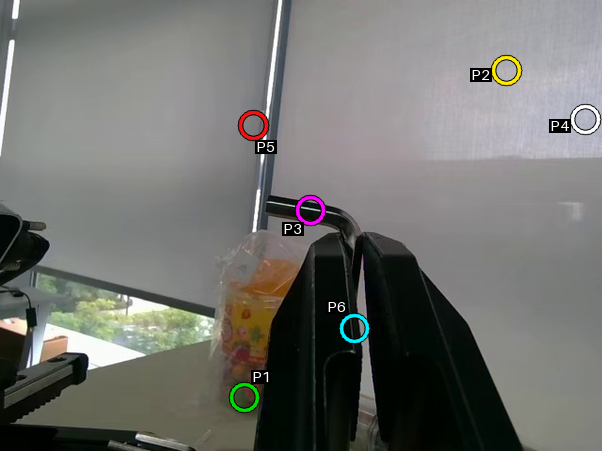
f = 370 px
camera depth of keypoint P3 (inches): 4.0
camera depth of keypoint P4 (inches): 20.6
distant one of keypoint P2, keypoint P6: keypoint P2
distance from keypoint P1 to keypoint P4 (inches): 24.5
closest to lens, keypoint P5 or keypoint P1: keypoint P1
